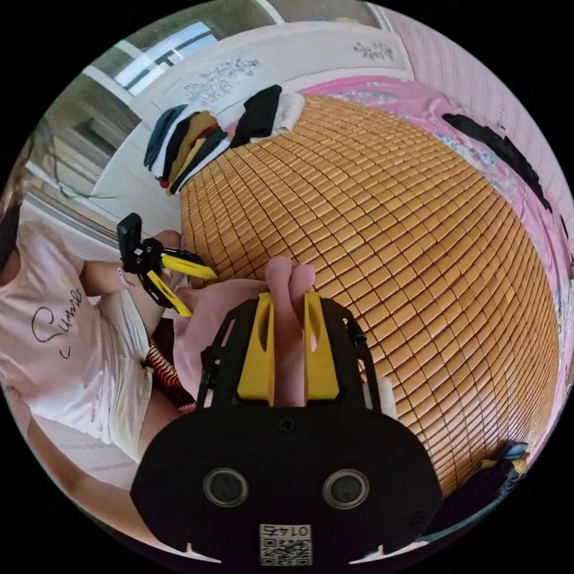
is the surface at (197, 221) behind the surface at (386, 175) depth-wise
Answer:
yes
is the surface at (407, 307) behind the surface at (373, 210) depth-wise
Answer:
no
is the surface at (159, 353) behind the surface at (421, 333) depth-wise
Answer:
yes
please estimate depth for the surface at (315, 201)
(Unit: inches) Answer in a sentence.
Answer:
The camera depth at the surface at (315, 201) is 12.0 inches.
